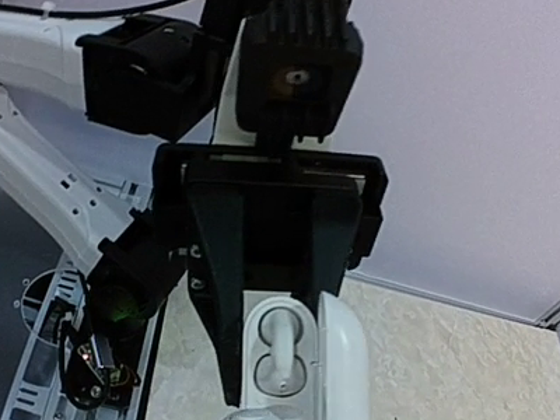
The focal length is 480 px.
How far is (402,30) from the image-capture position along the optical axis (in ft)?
1.577

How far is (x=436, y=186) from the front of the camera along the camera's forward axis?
0.627 metres

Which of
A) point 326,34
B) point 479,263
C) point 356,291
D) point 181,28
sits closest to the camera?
point 326,34

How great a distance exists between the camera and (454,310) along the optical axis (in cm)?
71.3

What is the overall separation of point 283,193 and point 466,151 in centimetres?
47.1

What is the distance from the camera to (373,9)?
0.466 metres

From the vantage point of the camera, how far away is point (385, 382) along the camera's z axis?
0.566 m

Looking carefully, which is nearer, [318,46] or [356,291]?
[318,46]

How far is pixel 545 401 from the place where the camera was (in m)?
0.646

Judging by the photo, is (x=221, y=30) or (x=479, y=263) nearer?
(x=221, y=30)

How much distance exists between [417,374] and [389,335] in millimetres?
67

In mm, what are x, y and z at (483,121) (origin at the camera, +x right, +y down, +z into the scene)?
(254, -112, 553)

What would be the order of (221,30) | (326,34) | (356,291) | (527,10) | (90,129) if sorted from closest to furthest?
(326,34) < (221,30) < (527,10) < (90,129) < (356,291)

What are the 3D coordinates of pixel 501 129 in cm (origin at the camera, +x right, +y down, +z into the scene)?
(28.2, -10.4, 56.0)

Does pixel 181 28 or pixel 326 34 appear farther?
pixel 181 28

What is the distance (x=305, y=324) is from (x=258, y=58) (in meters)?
0.082

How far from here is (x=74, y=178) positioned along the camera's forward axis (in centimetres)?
38.7

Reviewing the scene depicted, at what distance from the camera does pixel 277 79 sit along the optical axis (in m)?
0.142

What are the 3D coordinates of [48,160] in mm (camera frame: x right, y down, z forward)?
(-200, -45, 380)

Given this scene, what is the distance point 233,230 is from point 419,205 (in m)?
0.523

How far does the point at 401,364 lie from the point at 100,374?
0.383 m

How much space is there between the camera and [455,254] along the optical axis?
0.716 metres

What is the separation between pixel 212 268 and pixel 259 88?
0.208ft
